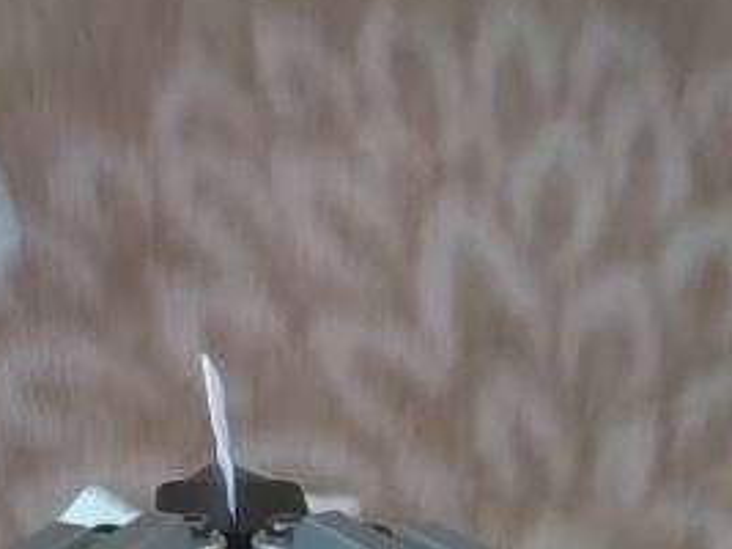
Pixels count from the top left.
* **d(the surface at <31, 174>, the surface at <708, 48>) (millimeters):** 266
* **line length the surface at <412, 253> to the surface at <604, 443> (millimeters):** 87
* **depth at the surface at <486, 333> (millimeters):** 372
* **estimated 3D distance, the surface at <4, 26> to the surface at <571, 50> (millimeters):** 217
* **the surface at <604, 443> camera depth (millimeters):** 365
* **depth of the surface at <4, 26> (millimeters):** 386
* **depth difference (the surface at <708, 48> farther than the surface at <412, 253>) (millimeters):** 64
